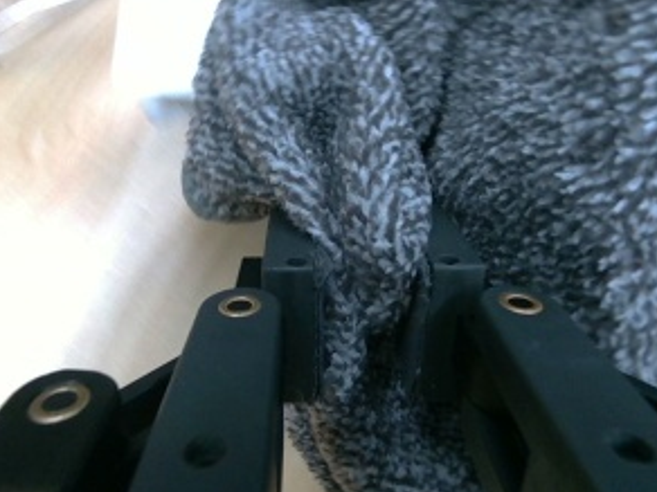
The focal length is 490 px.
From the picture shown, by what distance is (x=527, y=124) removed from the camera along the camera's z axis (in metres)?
0.107

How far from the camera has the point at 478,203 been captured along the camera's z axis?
10.2cm

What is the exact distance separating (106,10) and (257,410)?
229 mm

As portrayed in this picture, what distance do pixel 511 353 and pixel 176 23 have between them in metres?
0.220

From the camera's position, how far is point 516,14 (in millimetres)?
101

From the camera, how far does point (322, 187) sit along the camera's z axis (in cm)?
9.7

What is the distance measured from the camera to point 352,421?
9.5cm

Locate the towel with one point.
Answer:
(574, 149)

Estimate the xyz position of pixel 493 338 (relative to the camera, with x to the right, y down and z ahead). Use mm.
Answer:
(25, 14, 73)

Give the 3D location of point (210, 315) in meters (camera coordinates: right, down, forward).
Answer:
(-0.018, 0.011, 0.076)

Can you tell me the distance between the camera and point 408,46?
0.107 meters

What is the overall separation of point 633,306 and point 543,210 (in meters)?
0.023

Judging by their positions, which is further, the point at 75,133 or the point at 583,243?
the point at 75,133

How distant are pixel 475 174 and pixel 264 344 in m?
0.059

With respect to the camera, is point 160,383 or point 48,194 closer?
point 160,383

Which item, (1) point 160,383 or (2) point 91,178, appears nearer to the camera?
(1) point 160,383

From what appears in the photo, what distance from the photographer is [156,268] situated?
177mm

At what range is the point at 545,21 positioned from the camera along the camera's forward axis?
0.097m
